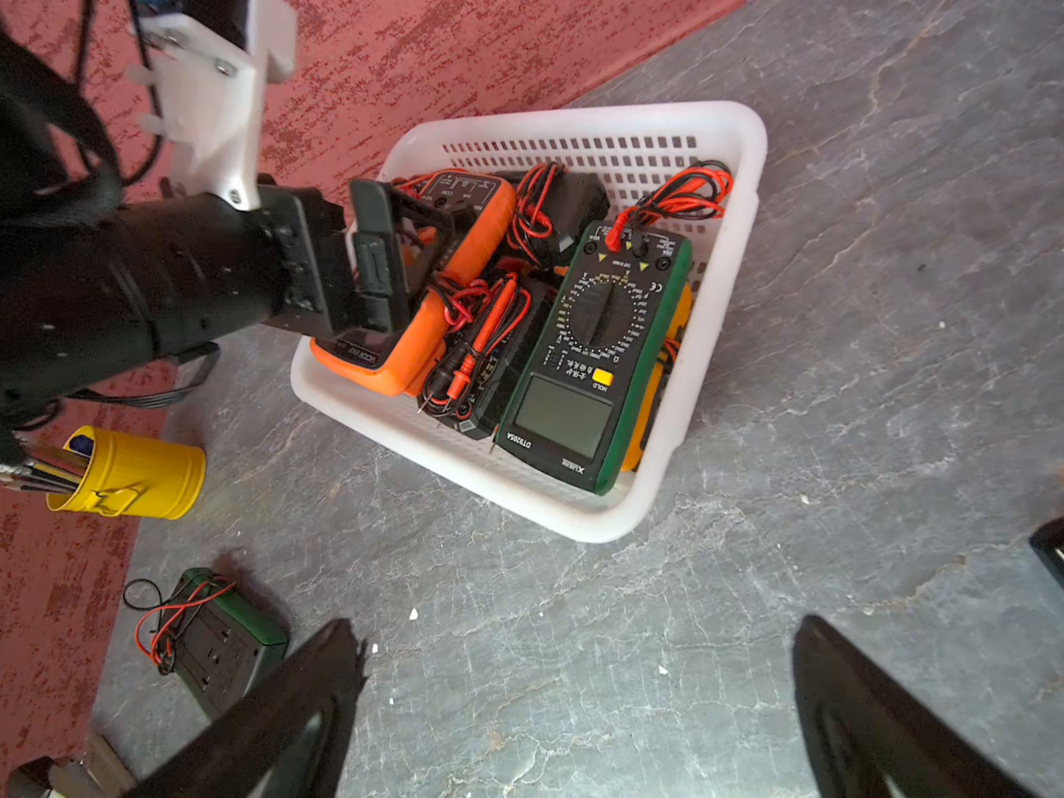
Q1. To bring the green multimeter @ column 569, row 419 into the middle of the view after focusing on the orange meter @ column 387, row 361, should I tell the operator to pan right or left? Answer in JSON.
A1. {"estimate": "right"}

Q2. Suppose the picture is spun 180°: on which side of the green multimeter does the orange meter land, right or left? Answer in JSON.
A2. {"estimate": "right"}

